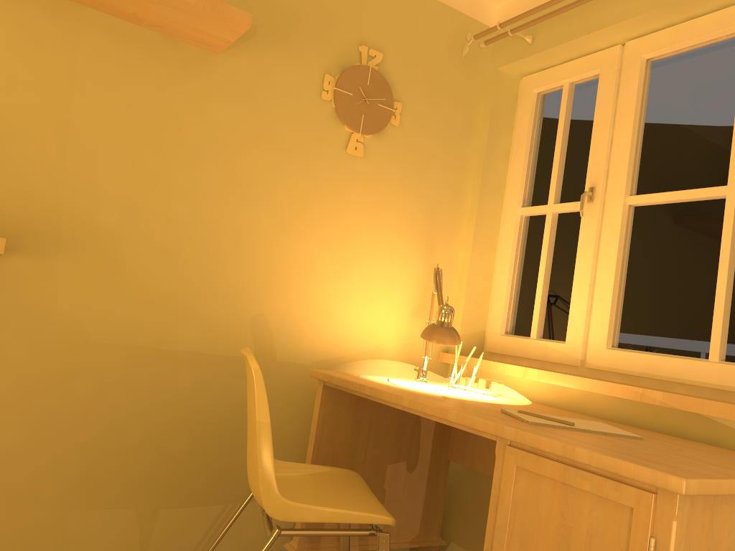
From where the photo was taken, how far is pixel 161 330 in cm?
209

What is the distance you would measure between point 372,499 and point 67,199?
127cm

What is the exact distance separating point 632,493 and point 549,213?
1.56m

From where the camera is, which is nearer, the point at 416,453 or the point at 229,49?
the point at 229,49

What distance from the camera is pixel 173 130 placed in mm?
2101

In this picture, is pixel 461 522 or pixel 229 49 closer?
pixel 229 49

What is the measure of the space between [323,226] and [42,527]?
1.34m

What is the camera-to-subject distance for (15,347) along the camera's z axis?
1.86 m

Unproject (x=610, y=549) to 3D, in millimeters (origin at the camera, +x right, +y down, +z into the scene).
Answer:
(458, 518, 1201)

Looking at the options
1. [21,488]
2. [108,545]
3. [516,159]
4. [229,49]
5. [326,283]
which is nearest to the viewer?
[21,488]

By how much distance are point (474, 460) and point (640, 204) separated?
1111 millimetres

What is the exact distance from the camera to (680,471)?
1158 millimetres

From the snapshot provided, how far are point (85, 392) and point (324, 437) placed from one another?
80 cm

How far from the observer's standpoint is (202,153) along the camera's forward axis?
2.15 m

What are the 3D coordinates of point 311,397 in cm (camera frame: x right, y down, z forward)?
(-21, 46, 239)

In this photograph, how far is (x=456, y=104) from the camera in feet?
9.00

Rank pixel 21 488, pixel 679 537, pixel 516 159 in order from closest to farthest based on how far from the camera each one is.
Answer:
pixel 679 537 → pixel 21 488 → pixel 516 159

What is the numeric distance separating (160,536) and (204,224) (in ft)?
3.41

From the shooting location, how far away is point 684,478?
3.58ft

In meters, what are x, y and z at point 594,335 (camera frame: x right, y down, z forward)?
(0.81, 0.21, 2.28)

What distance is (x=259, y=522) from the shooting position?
228 centimetres

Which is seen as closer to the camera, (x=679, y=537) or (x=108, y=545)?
(x=679, y=537)

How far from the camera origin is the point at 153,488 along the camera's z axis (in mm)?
2080
